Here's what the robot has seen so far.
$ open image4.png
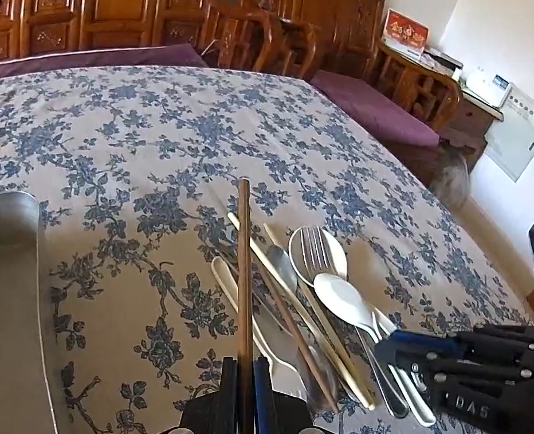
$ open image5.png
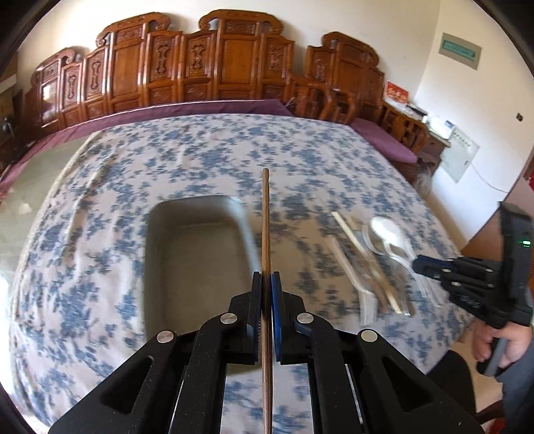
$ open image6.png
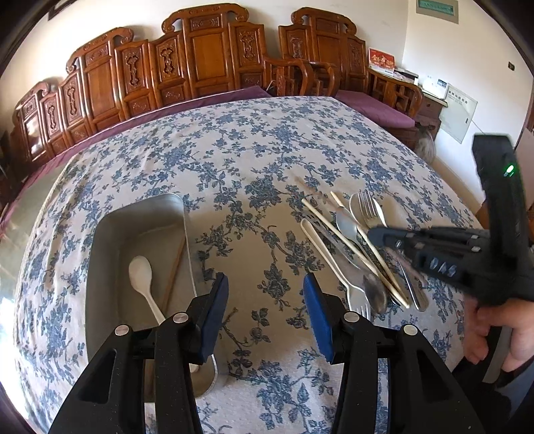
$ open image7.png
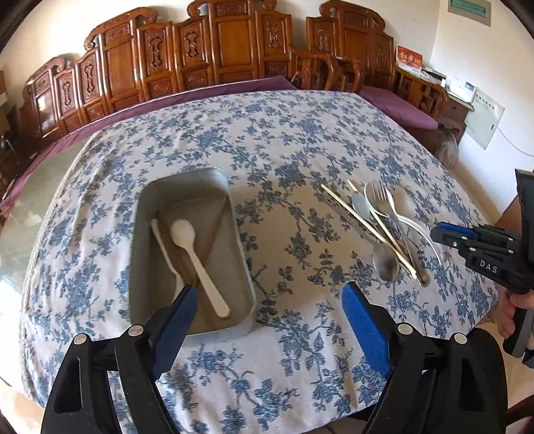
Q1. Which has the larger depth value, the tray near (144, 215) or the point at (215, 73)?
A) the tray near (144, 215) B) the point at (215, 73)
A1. B)

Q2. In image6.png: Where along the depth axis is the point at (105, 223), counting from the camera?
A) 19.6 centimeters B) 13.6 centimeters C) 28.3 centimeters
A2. A)

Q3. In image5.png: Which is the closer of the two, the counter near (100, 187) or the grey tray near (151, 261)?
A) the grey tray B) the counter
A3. A)

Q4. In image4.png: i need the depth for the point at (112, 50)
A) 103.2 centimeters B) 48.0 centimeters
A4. A)

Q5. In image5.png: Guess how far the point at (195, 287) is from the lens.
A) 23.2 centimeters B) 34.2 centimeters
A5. A)

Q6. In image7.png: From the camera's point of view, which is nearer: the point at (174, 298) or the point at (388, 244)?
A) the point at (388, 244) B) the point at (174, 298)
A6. B)

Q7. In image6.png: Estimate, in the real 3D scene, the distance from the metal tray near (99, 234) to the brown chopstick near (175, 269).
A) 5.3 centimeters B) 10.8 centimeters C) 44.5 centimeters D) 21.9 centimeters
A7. B)

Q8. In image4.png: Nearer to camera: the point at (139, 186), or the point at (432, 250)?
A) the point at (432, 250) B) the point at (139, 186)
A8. B)

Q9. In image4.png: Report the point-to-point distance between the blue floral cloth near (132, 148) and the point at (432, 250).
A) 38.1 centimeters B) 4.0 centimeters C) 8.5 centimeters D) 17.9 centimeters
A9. A)

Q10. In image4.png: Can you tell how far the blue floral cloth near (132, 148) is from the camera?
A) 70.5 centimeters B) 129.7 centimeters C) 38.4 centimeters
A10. C)

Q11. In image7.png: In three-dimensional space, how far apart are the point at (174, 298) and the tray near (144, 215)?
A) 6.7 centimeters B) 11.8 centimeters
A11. B)

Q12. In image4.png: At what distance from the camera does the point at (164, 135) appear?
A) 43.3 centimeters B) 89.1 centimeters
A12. A)

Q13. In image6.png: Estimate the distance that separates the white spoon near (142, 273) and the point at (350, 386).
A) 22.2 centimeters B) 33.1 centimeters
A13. A)

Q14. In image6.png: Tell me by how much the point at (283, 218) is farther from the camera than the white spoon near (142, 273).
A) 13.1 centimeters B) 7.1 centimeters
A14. B)

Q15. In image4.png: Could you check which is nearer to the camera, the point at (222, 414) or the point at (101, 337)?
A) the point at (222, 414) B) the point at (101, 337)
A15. A)

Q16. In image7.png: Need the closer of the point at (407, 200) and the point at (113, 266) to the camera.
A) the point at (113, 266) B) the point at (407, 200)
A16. A)

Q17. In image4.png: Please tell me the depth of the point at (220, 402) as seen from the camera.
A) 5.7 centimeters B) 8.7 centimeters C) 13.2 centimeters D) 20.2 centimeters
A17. B)

